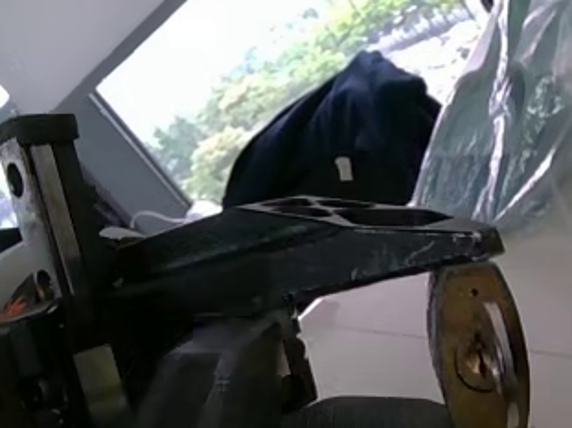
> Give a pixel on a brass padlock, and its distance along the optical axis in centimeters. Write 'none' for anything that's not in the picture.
[477, 357], 10.4 centimetres
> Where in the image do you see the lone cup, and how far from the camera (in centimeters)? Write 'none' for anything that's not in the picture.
none
